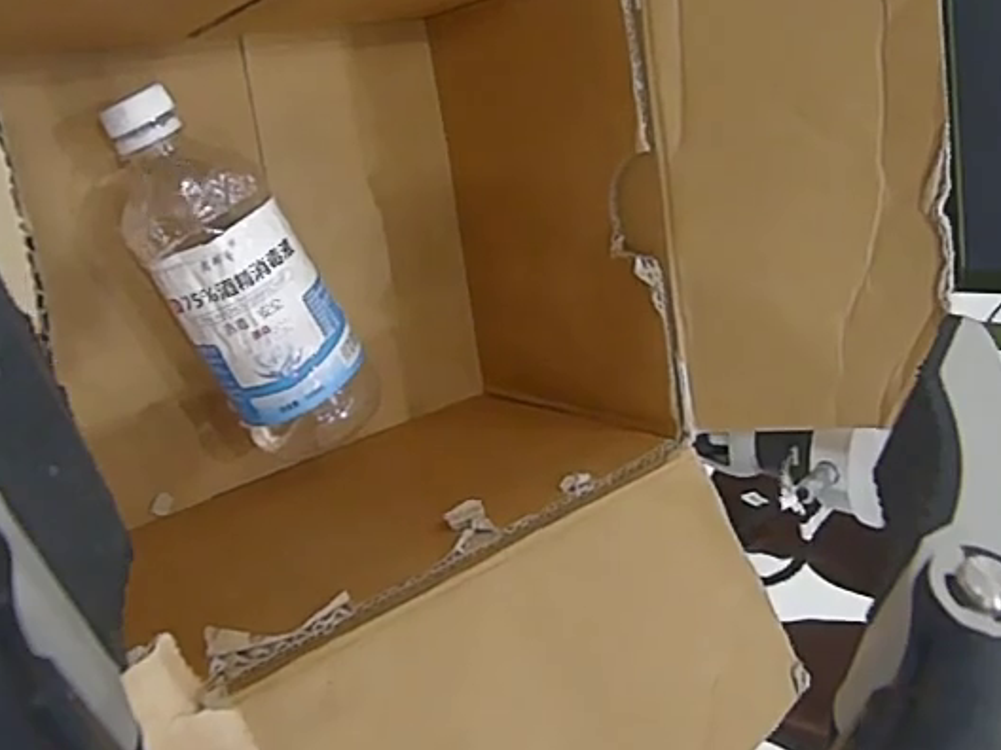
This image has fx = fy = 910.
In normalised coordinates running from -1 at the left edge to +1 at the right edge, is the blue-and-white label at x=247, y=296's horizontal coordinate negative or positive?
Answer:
negative
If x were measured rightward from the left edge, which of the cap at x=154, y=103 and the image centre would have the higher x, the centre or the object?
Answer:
the centre
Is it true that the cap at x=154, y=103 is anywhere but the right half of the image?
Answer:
yes
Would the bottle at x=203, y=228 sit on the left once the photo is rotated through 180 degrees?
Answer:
no
